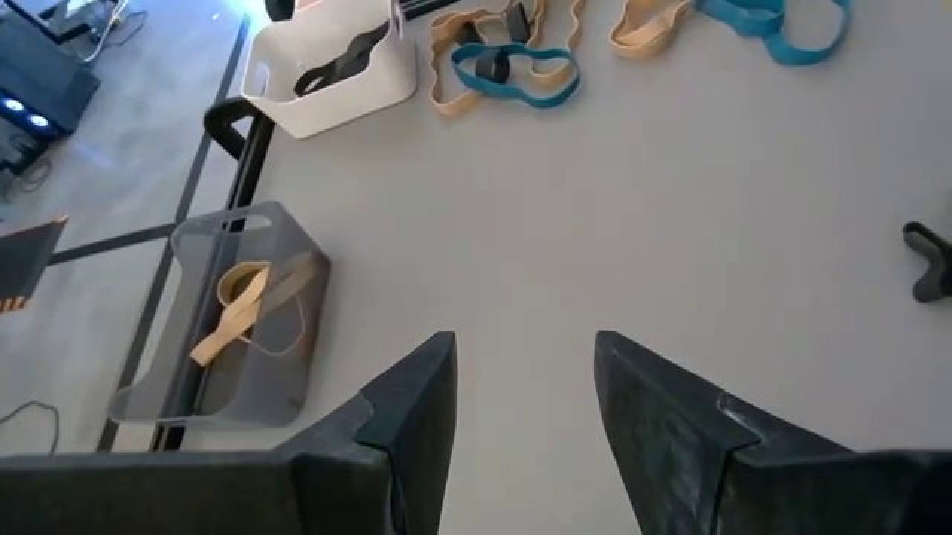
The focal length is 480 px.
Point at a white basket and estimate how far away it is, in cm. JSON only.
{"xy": [299, 43], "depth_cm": 62.3}
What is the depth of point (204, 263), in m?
0.49
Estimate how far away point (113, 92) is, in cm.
280.7
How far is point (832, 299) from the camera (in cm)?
32.2
